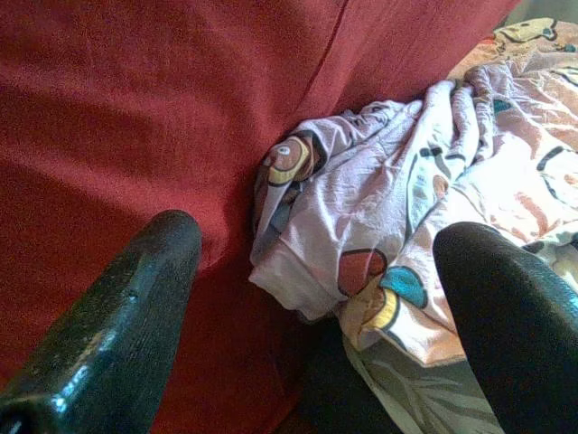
Compute the depth of the surface at column 426, row 302 in camera coordinates. 329 mm.
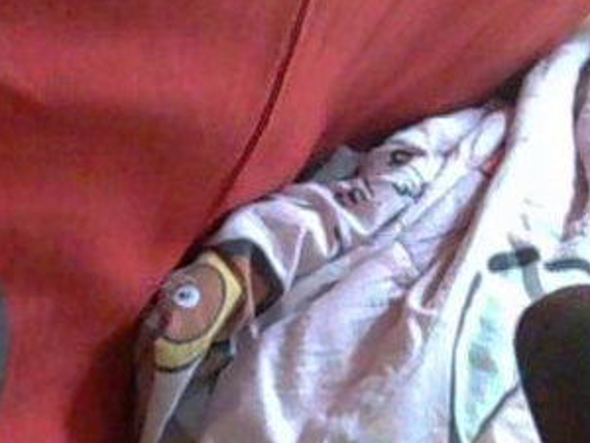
Compute the depth of the surface at column 166, row 65 in camera coordinates. 212 mm.
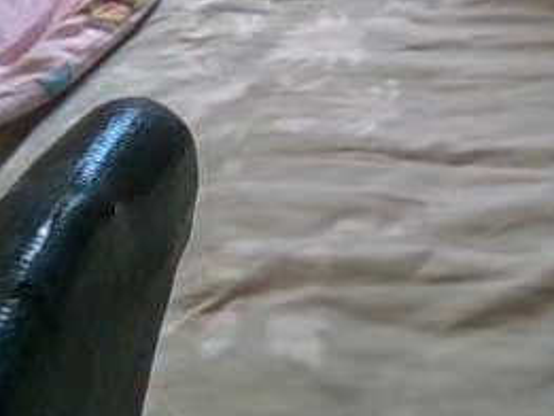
Compute the depth of the surface at column 480, row 306 in camera coordinates. 449 mm.
